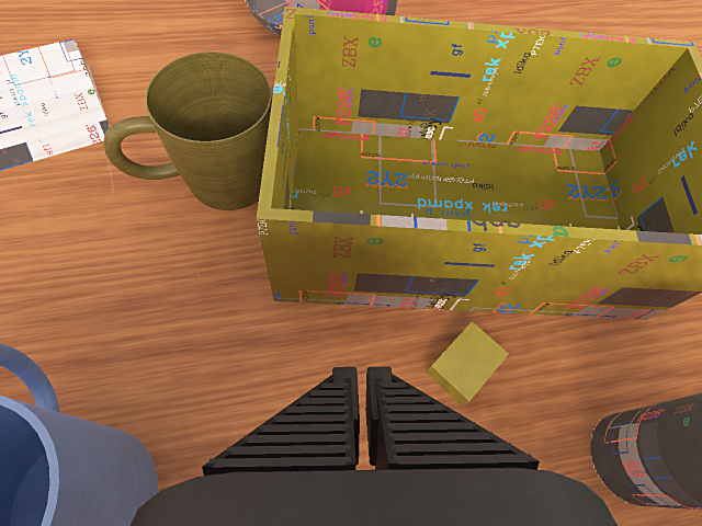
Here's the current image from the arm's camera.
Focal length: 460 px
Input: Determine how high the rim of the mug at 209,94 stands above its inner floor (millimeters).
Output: 80
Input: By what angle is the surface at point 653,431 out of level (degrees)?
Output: 90
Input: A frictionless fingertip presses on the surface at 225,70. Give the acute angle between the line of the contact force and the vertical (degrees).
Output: 89
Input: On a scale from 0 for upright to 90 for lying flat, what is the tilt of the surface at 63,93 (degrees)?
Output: 71
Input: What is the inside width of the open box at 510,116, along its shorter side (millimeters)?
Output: 142
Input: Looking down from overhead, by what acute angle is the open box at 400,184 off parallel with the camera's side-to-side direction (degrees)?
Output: 1
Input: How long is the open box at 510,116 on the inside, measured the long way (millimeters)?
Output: 255
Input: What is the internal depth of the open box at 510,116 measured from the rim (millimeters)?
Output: 102
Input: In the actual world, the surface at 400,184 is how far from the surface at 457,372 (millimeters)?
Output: 151
